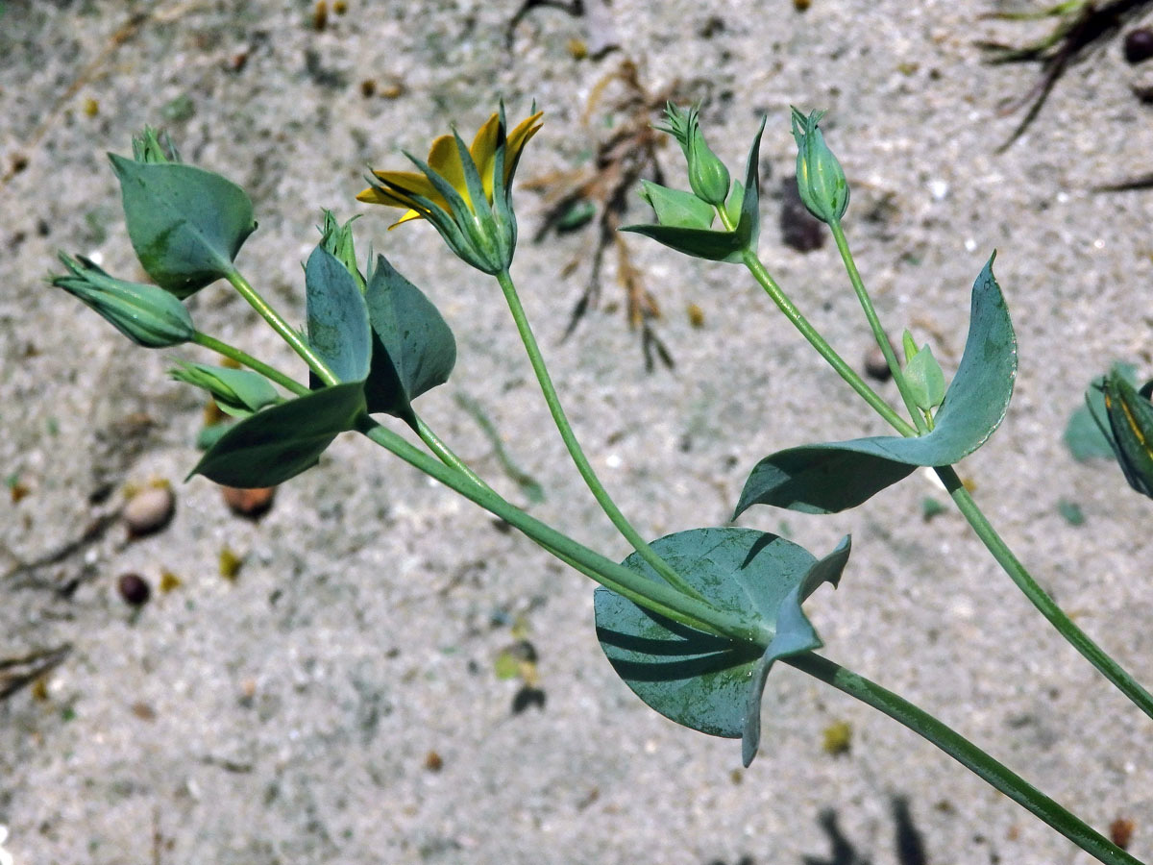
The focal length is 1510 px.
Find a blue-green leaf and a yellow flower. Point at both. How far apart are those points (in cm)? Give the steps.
Blue-green leaf: pixel (897, 455), depth ≈ 15.5 cm
Yellow flower: pixel (453, 171), depth ≈ 17.3 cm
Difference across the image ≈ 5.7 cm
Depth difference = 17.3 − 15.5 = 1.8 cm
Total distance = √(difference across the image² + depth difference²) = √(5.7² + 1.8²) = 6.0 cm
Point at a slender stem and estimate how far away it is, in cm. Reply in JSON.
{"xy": [576, 550], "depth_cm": 15.1}
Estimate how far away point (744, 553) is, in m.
0.175
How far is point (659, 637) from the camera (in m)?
0.173
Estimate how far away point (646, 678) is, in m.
0.175
